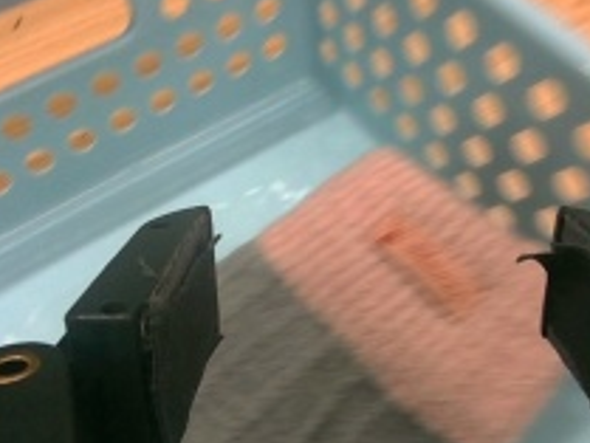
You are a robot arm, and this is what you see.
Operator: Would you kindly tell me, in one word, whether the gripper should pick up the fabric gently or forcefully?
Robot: Gently
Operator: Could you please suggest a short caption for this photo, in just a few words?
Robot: Gripper above fabric in a basket
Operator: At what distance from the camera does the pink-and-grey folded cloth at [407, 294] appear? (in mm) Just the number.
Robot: 184
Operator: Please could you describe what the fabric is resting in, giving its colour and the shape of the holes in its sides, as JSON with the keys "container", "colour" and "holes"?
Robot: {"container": "basket", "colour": "light blue", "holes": "round"}
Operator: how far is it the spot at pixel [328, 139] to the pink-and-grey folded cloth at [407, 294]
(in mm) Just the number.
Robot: 72
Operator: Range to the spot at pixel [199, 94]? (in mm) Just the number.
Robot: 221
